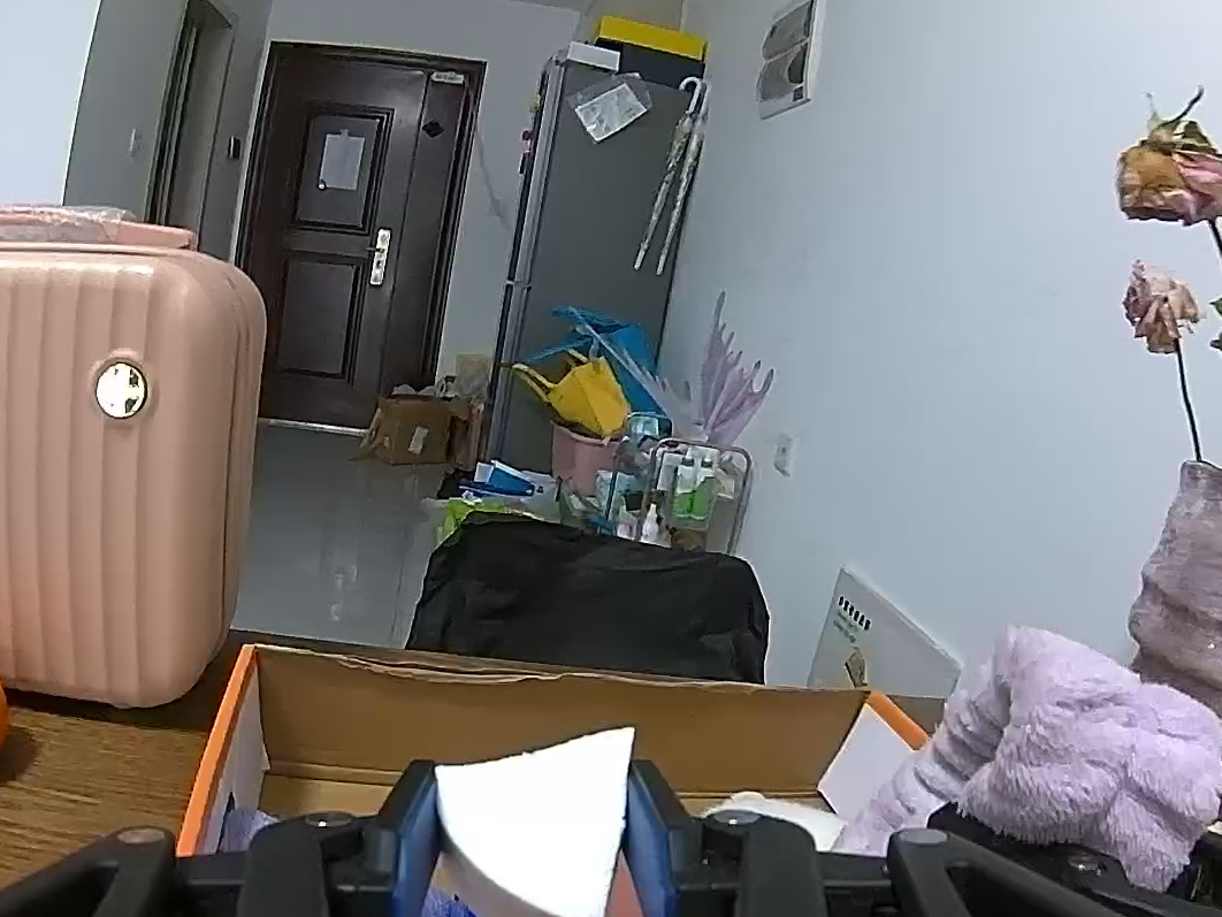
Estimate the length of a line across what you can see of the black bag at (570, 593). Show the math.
Physical size ≈ 49.1 cm
Opposite edges: (426, 578), (768, 615)
Size in the image = √((768 − 426)² + (615 − 578)²) = 344 px
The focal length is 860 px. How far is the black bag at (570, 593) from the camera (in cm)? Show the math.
Depth = focal length × physical size / size in the image = 860 × 49.1 / 344 = 122.8 cm
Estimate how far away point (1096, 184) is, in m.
0.878
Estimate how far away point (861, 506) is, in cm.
150.0
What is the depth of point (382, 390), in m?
4.608
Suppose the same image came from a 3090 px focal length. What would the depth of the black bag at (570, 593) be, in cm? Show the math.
Depth = focal length × physical size / size in the image = 3090 × 49.1 / 344 = 441.0 cm
